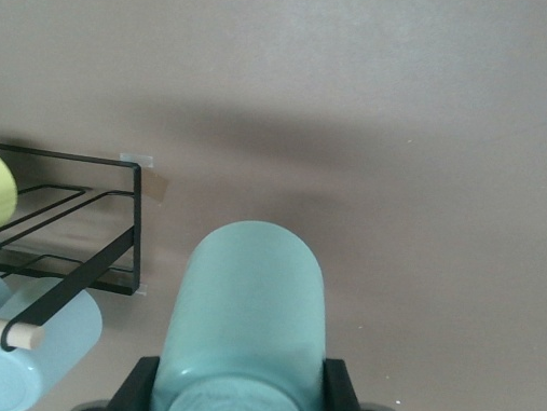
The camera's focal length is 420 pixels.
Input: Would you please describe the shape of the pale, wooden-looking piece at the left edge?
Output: It is a short cylinder.
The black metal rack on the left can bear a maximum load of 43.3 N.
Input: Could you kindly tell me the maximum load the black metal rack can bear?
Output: The black metal rack can bear a maximum load of 43.3 N.
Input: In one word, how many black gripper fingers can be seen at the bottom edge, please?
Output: Two
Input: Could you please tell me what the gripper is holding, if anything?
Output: The gripper is holding a teal cup.
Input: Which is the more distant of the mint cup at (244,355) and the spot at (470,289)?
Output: the spot at (470,289)
